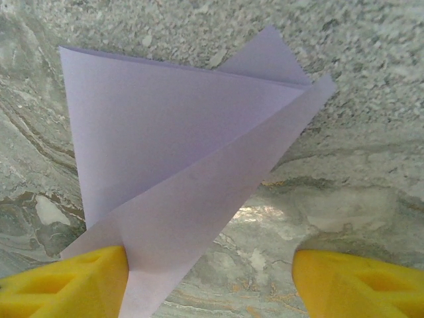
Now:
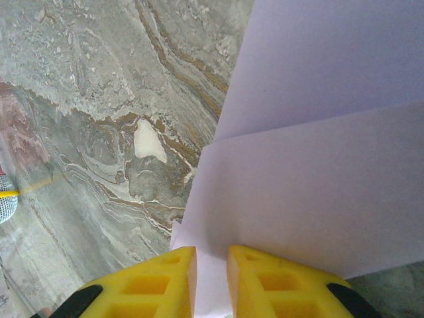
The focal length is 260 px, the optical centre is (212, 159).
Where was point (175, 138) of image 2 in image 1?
[71, 205]
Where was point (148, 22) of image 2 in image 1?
[19, 124]
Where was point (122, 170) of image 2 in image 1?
[35, 237]
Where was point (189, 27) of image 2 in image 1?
[54, 128]
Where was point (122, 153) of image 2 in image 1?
[30, 224]
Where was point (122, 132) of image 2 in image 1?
[24, 208]
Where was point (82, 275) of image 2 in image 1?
out of view
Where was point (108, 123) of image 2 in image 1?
[8, 202]
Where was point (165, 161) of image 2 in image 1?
[69, 224]
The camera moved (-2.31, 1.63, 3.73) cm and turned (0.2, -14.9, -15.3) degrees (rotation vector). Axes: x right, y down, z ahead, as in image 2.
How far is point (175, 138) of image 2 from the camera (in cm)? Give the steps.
In image 1: (71, 205)
Lens distortion: small
Without the rotation = (71, 205) rotated by (-0.2, 14.9, 15.3) degrees = (142, 175)
Parallax in y = 175 − 138 = 37 px
Pixels from centre = 175 − 159 = 16 px
Depth = (focal length × move down − pixels from centre × move ahead) / parallax = (260 × 1.63 − 16 × 3.73) / 37 = (423.8 − 59.68) / 37 = 364.12 / 37 = 9.8 cm
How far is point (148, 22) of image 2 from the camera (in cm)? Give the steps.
In image 1: (19, 124)
Lens distortion: small
Without the rotation = (19, 124) rotated by (-0.2, 14.9, 15.3) degrees = (121, 95)
Parallax in y = 95 − 22 = 73 px
Pixels from centre = 95 − 159 = -64 px
Depth = (focal length × move down − pixels from centre × move ahead) / parallax = (260 × 1.63 − (-64) × 3.73) / 73 = (423.8 − (-238.72)) / 73 = 662.52 / 73 = 9.1 cm
